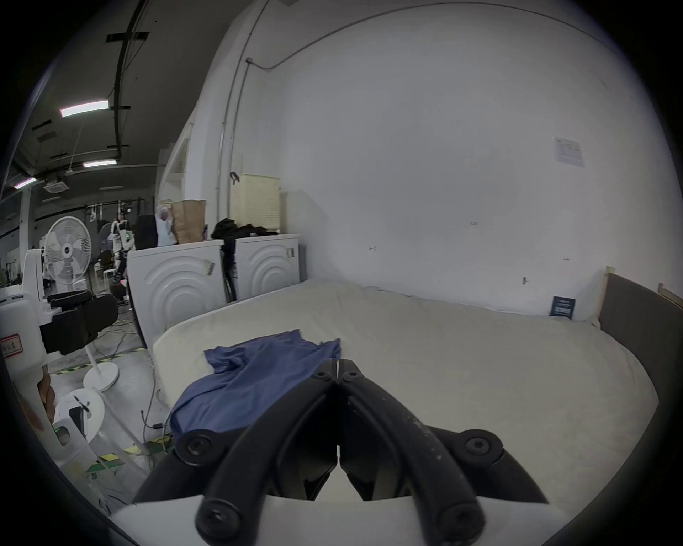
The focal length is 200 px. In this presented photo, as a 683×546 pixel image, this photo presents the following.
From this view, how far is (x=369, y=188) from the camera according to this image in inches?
50.50

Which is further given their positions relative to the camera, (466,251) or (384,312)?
(466,251)

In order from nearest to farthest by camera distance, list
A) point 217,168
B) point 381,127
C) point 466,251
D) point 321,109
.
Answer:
point 466,251, point 381,127, point 321,109, point 217,168

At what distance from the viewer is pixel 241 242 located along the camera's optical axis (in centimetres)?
113.4

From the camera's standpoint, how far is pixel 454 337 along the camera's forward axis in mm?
652

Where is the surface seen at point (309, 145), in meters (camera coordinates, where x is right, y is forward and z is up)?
(-0.277, 1.501, 1.107)

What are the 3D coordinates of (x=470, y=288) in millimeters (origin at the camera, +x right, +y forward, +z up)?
(740, 1008, -82)

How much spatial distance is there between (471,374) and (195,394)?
2.431 feet

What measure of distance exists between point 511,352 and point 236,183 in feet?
6.357

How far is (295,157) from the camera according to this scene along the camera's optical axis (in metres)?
1.608

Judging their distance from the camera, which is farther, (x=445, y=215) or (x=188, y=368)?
(x=445, y=215)

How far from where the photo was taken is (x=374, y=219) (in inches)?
51.39

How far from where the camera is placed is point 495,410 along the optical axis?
305 millimetres

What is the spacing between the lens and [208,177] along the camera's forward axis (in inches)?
61.95

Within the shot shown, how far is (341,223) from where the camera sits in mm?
1459

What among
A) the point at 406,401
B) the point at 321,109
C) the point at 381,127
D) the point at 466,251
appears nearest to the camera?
the point at 406,401

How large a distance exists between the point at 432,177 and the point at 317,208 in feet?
2.965

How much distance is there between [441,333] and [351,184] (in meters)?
1.134

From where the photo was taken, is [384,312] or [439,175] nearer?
[384,312]

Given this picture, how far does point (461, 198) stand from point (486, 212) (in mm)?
161

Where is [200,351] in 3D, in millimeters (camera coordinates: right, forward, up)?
(-475, 537, -259)

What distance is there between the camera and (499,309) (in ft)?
3.003

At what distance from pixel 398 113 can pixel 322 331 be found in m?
1.396
